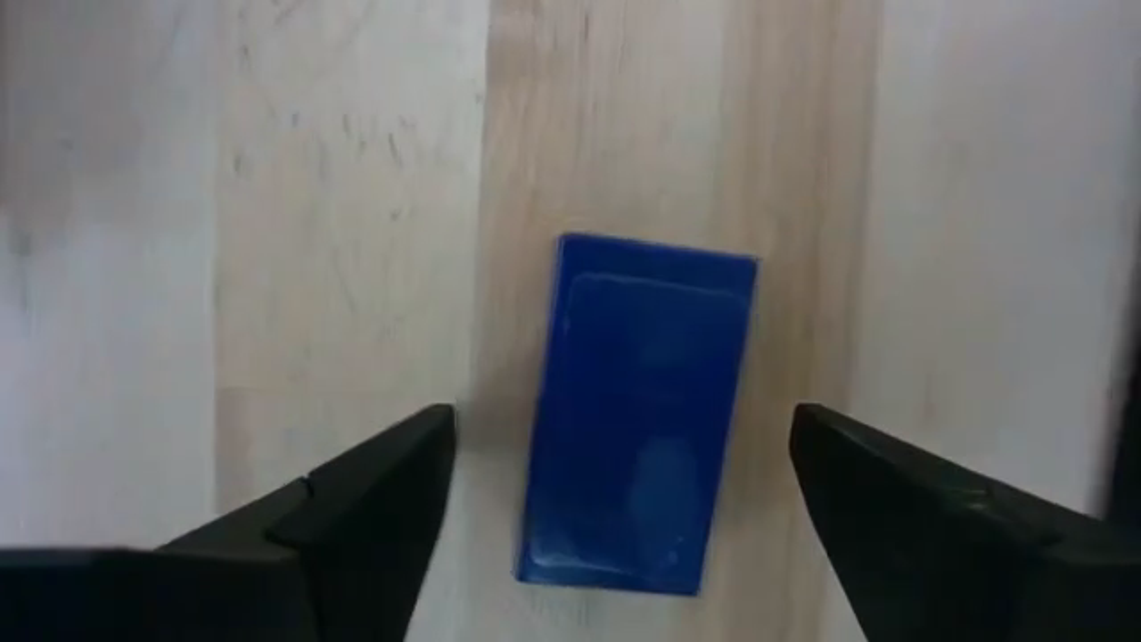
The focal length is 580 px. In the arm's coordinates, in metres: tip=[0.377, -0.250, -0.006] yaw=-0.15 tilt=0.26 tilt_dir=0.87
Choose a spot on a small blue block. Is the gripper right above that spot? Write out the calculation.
Small blue block: at (651, 304)
Going straight down, the gripper lands at: (629, 427)
Error right in the image ≈ 0.001 m
Error up in the image ≈ 0.024 m
Image right, in the arm's axes = (cos(yaw), sin(yaw)) = (cos(-0.15), sin(-0.15)) = (0.989, -0.149)
Image up, in the arm's axes = (-sin(yaw), cos(yaw)) = (0.149, 0.989)
Move = error right · image right + error up · image up = 0.001 · (0.989, -0.149) + 0.024 · (0.149, 0.989) = (0.005, 0.024) m
New position = tip + move = (0.377, -0.250) + (0.005, 0.024) = (0.382, -0.226) m
Length of the move = √(0.005² + 0.024²) = 0.025 m
Lined up (within 0.02 m)? 0.025 ≥ 0.02, so no
